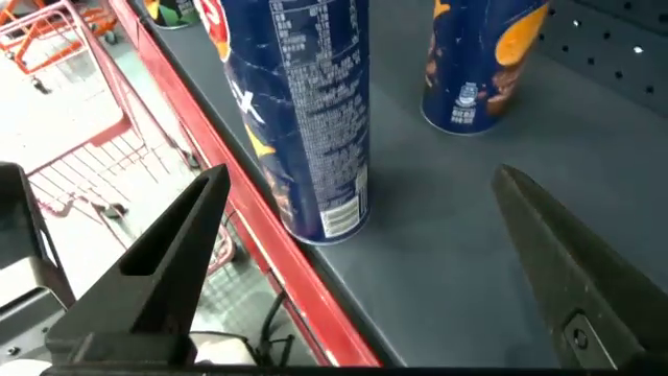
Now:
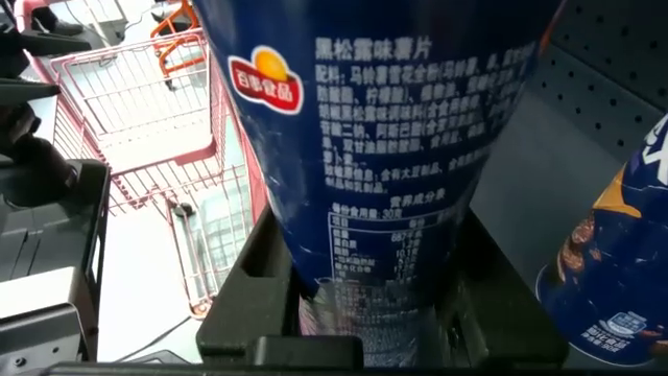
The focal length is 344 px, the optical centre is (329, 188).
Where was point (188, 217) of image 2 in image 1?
[123, 215]
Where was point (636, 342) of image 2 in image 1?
[478, 106]
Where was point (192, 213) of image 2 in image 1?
[125, 210]
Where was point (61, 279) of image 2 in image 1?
[20, 270]
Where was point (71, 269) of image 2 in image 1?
[27, 260]
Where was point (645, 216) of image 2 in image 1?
[451, 6]
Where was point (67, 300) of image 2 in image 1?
[36, 285]
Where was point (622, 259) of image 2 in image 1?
[451, 45]
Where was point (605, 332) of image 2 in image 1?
[461, 108]
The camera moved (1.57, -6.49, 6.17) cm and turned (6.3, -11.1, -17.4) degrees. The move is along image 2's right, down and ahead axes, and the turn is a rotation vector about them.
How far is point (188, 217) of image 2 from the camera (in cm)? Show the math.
Match in image 1: (123, 215)
Lens distortion: small
Without the rotation = (123, 215) rotated by (-6.3, 11.1, 17.4) degrees = (199, 200)
Parallax in y = 200 - 217 = -17 px
Pixels from centre = 200 - 188 = 12 px
Depth = (focal length × move down - pixels from centre × move ahead) / parallax = (344 × (-6.49) - 12 × 6.17) / (-17) = (-2232.56 - 74.04) / (-17) = -2306.6 / (-17) = 135.7 cm
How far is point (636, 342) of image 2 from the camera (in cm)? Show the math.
Match in image 1: (478, 106)
Lens distortion: small
Without the rotation = (478, 106) rotated by (-6.3, 11.1, 17.4) degrees = (577, 201)
Parallax in y = 201 - 342 = -141 px
Pixels from centre = 201 - 188 = 13 px
Depth = (focal length × move down - pixels from centre × move ahead) / parallax = (344 × (-6.49) - 13 × 6.17) / (-141) = (-2232.56 - 80.21) / (-141) = -2312.77 / (-141) = 16.4 cm
